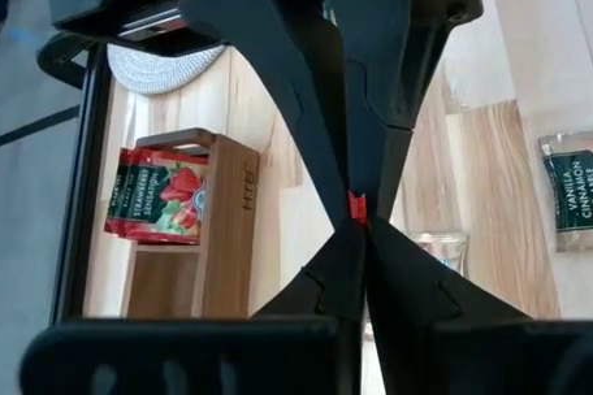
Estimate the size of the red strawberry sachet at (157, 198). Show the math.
Real span: about 6.6 cm
Edge pixels: (150, 242), (165, 150)
Apparent span = sqrt((165 - 150)^2 + (242 - 150)^2) = 93 px
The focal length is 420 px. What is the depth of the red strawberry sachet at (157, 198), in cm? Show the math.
Distance from the camera = focal length * real span / apparent span = 420 * 6.6 / 93 = 29.8 cm
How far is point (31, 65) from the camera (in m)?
2.38
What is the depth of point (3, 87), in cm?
248.0
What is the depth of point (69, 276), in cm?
40.2
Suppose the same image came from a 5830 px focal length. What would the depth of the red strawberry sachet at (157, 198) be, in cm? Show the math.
Distance from the camera = focal length * real span / apparent span = 5830 * 6.6 / 93 = 413.7 cm
